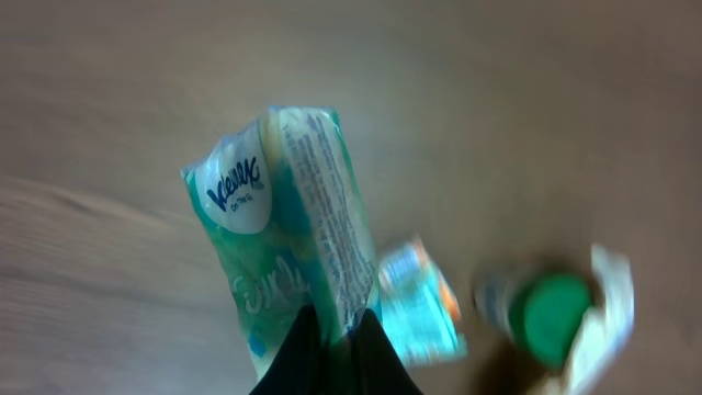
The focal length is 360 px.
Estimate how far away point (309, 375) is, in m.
0.06
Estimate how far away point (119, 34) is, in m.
0.30
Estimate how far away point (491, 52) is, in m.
0.36
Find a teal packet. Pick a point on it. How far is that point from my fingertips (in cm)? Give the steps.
Where the fingertips would meet: at (347, 326), depth: about 9.5 cm
Teal packet: at (271, 184), depth: about 8.1 cm
Forward = object depth - fingertip depth = 8.1 - 9.5 = -1.4 cm
Right of the fingertips: about -1.7 cm
Down from the fingertips: about -3.7 cm
Distance = sqrt(forward^2 + right^2 + down^2) = sqrt((-1.4)^2 + (-1.7)^2 + (-3.7)^2) = 4.3 cm
